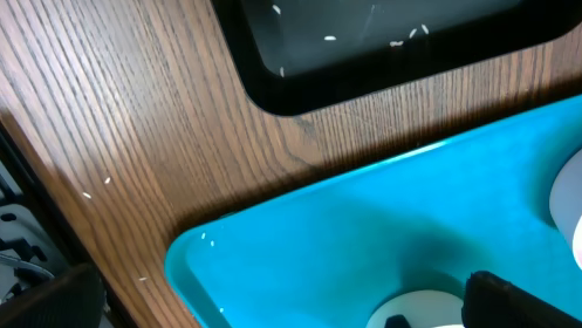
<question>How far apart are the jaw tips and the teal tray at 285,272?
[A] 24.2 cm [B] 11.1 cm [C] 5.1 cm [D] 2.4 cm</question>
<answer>A</answer>
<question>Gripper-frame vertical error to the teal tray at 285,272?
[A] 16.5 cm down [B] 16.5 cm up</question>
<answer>A</answer>
